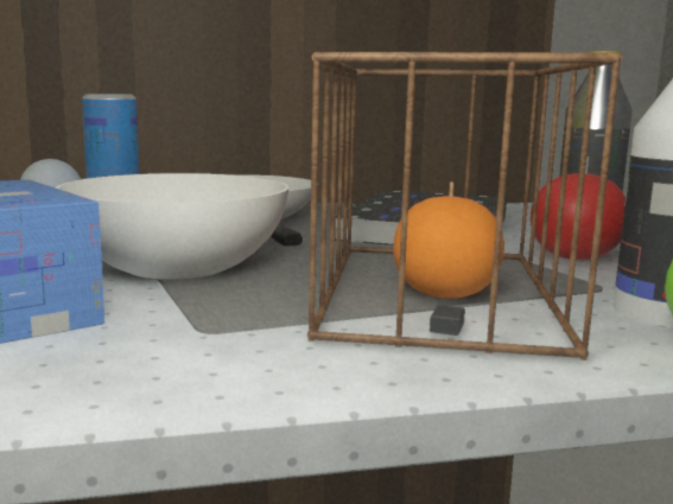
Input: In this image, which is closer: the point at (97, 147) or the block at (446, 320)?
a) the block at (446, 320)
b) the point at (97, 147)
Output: a
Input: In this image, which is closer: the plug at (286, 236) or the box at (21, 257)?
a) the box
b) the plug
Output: a
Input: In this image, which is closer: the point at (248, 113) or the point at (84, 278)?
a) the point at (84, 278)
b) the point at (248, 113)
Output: a
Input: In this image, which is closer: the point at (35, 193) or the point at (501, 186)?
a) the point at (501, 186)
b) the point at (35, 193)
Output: a
